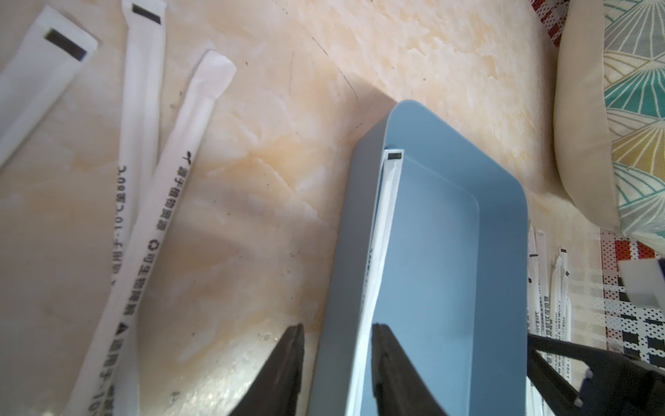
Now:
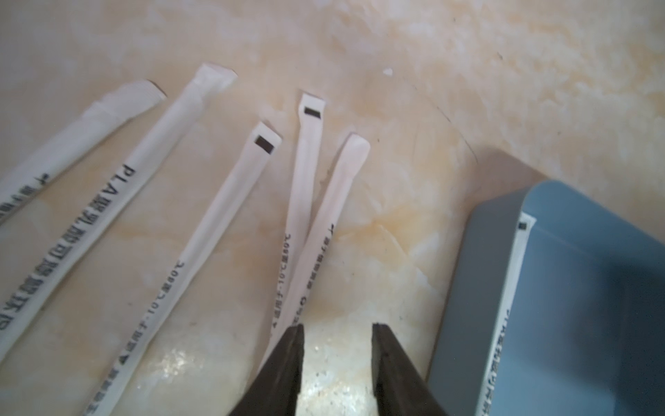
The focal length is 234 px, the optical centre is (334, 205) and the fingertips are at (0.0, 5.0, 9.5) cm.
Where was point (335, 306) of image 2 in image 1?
[210, 252]
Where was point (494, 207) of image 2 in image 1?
[369, 136]
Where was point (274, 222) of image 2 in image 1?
[100, 154]
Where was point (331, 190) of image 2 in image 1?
[185, 113]
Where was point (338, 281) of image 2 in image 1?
[210, 223]
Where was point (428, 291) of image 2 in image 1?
[319, 225]
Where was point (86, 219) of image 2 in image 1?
out of view
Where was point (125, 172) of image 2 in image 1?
out of view
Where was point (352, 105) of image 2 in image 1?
[207, 16]
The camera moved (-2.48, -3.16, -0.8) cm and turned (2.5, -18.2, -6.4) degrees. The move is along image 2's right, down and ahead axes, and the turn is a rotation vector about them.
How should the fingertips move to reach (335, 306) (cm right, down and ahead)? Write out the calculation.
Same point in image 1: (210, 252)
Lens distortion: small
With the camera's turn undone = (210, 252) rotated by (-2.5, 18.2, 6.4) degrees = (289, 248)
Disparity in y = 248 - 306 = -58 px
Pixels from centre = 248 - 205 = 43 px
Depth = (focal length × move down - pixels from centre × move ahead) / disparity = (234 × (-3.16) - 43 × (-0.8)) / (-58) = (-739.44 - (-34.4)) / (-58) = -705.04 / (-58) = 12.2 cm
Right of the camera ≈ 0.0 cm
Down from the camera ≈ 4.9 cm
Offset = (right, down, depth) - fingertips = (0.0, 4.9, 12.2) - (0.0, 5.0, 9.5) = (0.0, -0.1, 2.7) cm
Between the fingers? no
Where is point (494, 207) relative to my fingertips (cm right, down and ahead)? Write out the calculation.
Same point in image 1: (369, 136)
Lens distortion: small
With the camera's turn undone = (369, 136) rotated by (-2.5, 18.2, 6.4) degrees = (459, 149)
Disparity in y = 149 - 207 = -58 px
Pixels from centre = 149 - 205 = -56 px
Depth = (focal length × move down - pixels from centre × move ahead) / disparity = (234 × (-3.16) - (-56) × (-0.8)) / (-58) = (-739.44 - 44.8) / (-58) = -784.24 / (-58) = 13.5 cm
Right of the camera = (x - centre x) × depth / focal length = (494 - 334) × 13.5 / 234 = 9.2 cm
Down from the camera = (y - centre y) × depth / focal length = (207 - 205) × 13.5 / 234 = 0.1 cm
Offset = (right, down, depth) - fingertips = (9.2, 0.1, 13.5) - (0.0, 5.0, 9.5) = (9.2, -4.9, 4.0) cm
Between the fingers? no
